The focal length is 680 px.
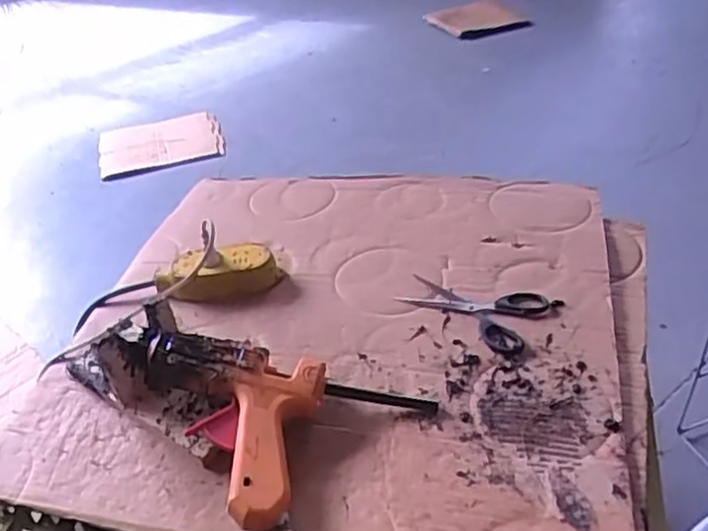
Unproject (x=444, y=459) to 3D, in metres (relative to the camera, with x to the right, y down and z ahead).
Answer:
(0.074, 0.160, 0.563)

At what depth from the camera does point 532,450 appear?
56.5 cm

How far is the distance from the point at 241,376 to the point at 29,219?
1211 millimetres

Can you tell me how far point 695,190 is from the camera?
63.15 inches

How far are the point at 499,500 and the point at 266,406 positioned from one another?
0.662 feet

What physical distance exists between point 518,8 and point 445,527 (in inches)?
78.14

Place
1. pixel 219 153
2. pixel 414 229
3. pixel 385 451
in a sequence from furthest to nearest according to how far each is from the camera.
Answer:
pixel 219 153, pixel 414 229, pixel 385 451

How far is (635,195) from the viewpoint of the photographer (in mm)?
1543

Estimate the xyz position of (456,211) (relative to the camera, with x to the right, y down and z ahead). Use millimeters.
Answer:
(127, -67, 852)

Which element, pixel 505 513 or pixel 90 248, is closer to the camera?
pixel 505 513

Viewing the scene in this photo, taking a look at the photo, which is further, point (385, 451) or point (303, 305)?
point (303, 305)

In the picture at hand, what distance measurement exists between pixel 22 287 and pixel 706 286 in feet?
4.904

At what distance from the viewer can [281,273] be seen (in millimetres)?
764

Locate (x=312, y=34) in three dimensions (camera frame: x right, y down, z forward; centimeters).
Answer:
(-13.6, -75.1, 221.1)

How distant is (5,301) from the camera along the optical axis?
1309 mm

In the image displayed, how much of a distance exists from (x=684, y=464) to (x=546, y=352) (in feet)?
1.431

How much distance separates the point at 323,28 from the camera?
2.158 m

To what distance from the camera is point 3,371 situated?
3.763 ft

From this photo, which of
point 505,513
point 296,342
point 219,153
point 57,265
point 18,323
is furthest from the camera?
point 219,153

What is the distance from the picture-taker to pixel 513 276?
0.741 meters

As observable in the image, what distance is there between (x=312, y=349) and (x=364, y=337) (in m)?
0.054

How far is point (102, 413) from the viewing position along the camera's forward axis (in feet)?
2.073

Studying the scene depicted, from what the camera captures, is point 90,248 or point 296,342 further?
point 90,248
